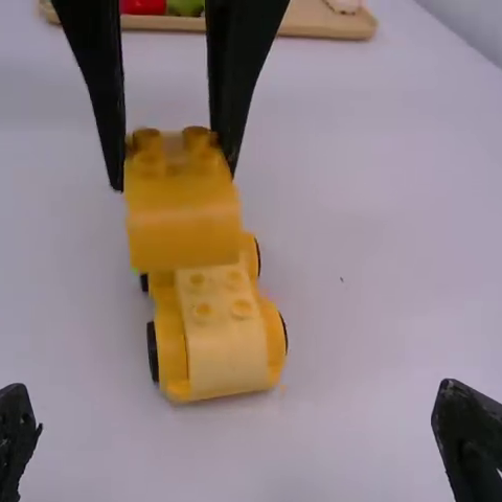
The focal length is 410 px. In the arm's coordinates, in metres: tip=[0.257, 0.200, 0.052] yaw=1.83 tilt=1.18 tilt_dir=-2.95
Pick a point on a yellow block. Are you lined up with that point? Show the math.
Yellow block: at (183, 224)
Where the gripper would land, going straight down: (201, 491)
Offset right in the picture ≈ -0.016 m
Offset up in the picture ≈ 0.046 m
Picture right, in the arm's axes = (cos(yaw), sin(yaw)) = (cos(1.83), sin(1.83)) = (-0.256, 0.967)
Picture up, in the arm's axes = (-sin(yaw), cos(yaw)) = (-0.967, -0.256)
Move = offset right × picture right + offset up × picture up = -0.016 × (-0.256, 0.967) + 0.046 × (-0.967, -0.256) = (-0.040, -0.027) m
Target = tip + move = (0.257, 0.200) + (-0.040, -0.027) = (0.217, 0.173) m
Length of the move = √((-0.040)² + (-0.027)²) = 0.048 m
Lined up (within 0.02 m)? 0.048 ≥ 0.02, so no
